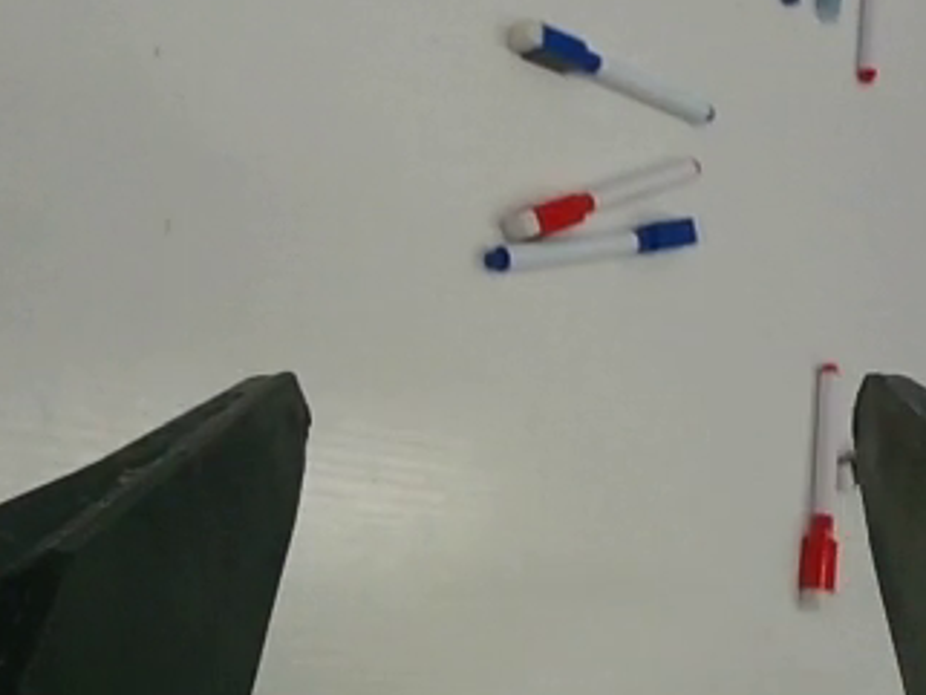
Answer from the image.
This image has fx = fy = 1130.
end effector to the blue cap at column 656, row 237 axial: 0.21 metres
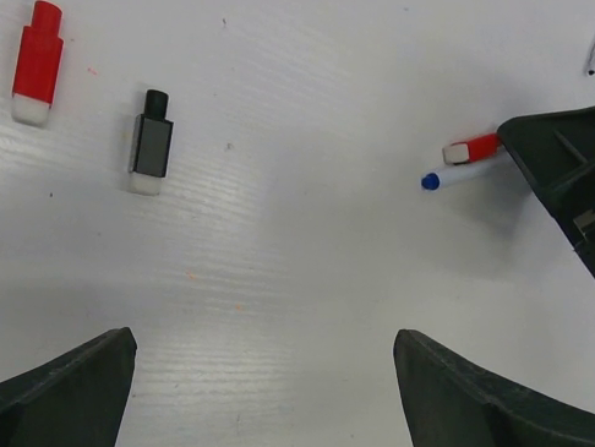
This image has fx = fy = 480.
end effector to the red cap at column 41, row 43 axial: 0.09 metres
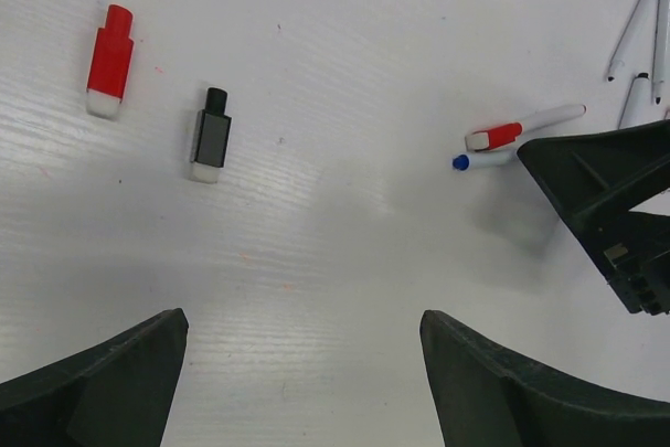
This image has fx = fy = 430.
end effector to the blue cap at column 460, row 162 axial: 0.13 metres
